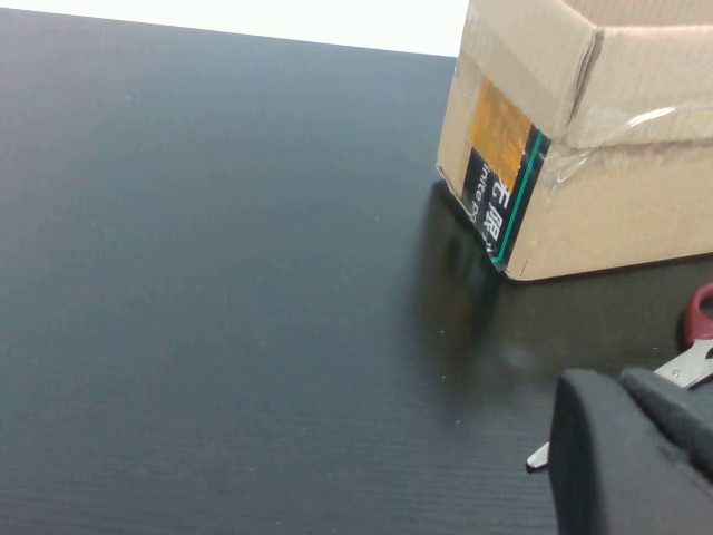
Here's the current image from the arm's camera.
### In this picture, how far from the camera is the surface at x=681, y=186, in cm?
32.8 cm

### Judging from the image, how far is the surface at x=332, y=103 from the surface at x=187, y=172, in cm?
13.6 cm

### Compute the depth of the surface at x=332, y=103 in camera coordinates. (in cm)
47.9 cm

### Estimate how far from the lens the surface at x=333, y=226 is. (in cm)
36.7 cm

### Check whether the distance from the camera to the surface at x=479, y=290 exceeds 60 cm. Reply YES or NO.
NO

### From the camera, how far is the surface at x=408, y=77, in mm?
525 mm

